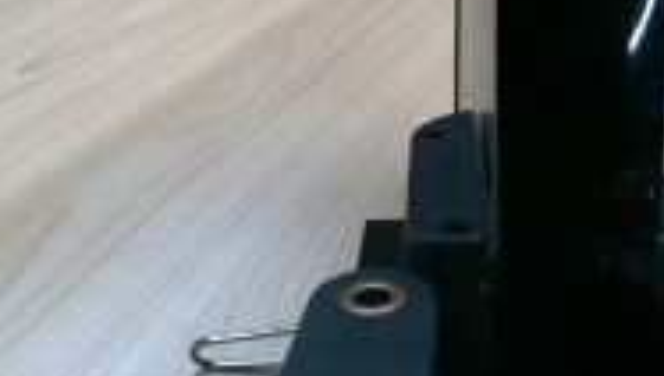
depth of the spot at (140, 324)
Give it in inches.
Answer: 9.1 in
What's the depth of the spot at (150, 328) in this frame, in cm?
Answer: 23.1 cm
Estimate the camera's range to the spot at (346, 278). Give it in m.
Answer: 0.080 m
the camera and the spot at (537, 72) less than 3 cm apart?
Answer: nope
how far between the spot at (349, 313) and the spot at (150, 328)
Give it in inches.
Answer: 6.6 in
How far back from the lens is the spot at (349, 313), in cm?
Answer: 7.4 cm
